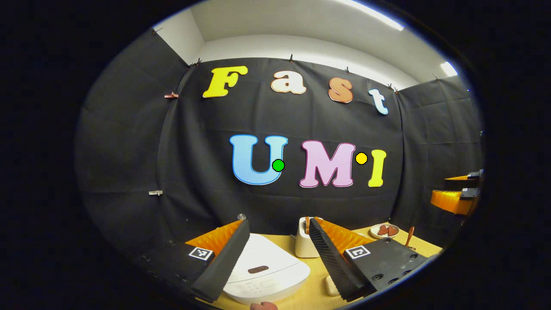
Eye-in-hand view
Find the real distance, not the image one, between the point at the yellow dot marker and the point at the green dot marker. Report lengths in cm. 55.2 centimeters
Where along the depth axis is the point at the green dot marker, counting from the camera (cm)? 76.0 centimeters
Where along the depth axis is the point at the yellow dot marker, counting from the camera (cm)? 77.7 centimeters
